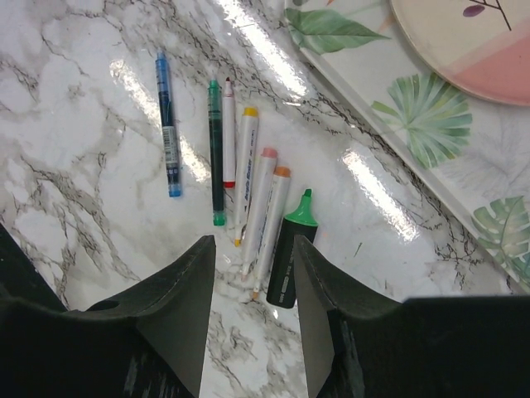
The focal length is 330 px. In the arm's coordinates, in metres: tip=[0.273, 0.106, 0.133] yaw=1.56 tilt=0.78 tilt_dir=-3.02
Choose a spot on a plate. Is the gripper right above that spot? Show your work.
Plate: pixel (474, 41)
Going straight down, the gripper lands at: (276, 211)
Gap right in the image ≈ 0.137 m
Gap up in the image ≈ 0.117 m
Image right, in the arm's axes = (cos(yaw), sin(yaw)) = (cos(1.56), sin(1.56)) = (0.011, 1.000)
Image up, in the arm's axes = (-sin(yaw), cos(yaw)) = (-1.000, 0.011)
Move = gap right * image right + gap up * image up = 0.137 * (0.011, 1.000) + 0.117 * (-1.000, 0.011) = (-0.115, 0.138) m
New position = tip + move = (0.273, 0.106) + (-0.115, 0.138) = (0.158, 0.244) m
Length of the move = sqrt((-0.115)^2 + 0.138^2) = 0.180 m
Lined up (within 0.02 m)? 0.180 >= 0.02, so no
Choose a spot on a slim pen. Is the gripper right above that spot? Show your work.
Slim pen: pixel (214, 91)
Going straight down, the gripper lands at: (276, 211)
Gap right in the image ≈ -0.049 m
Gap up in the image ≈ 0.094 m
Image right, in the arm's axes = (cos(yaw), sin(yaw)) = (cos(1.56), sin(1.56)) = (0.011, 1.000)
Image up, in the arm's axes = (-sin(yaw), cos(yaw)) = (-1.000, 0.011)
Move = gap right * image right + gap up * image up = -0.049 * (0.011, 1.000) + 0.094 * (-1.000, 0.011) = (-0.095, -0.048) m
New position = tip + move = (0.273, 0.106) + (-0.095, -0.048) = (0.178, 0.058) m
Length of the move = sqrt((-0.095)^2 + (-0.048)^2) = 0.106 m
Lined up (within 0.02 m)? 0.106 >= 0.02, so no
